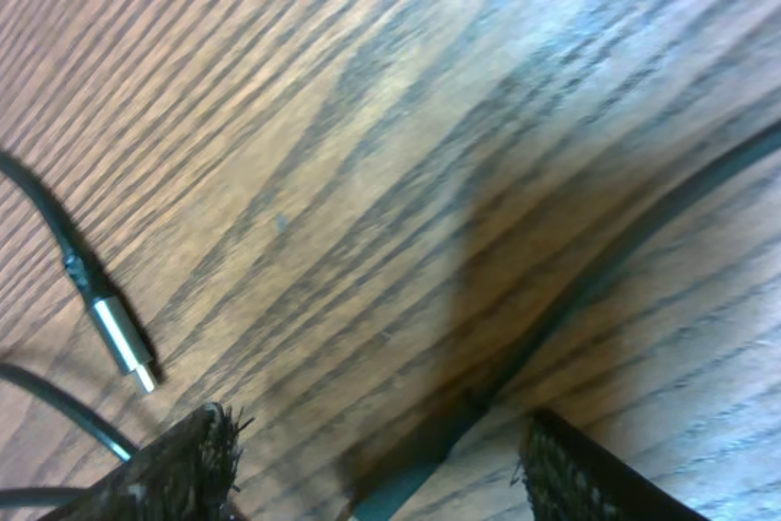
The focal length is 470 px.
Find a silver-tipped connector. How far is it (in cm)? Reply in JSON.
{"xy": [127, 349], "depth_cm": 12.8}
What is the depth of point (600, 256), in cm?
8.9
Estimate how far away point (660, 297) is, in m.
0.087
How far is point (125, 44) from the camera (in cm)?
11.7
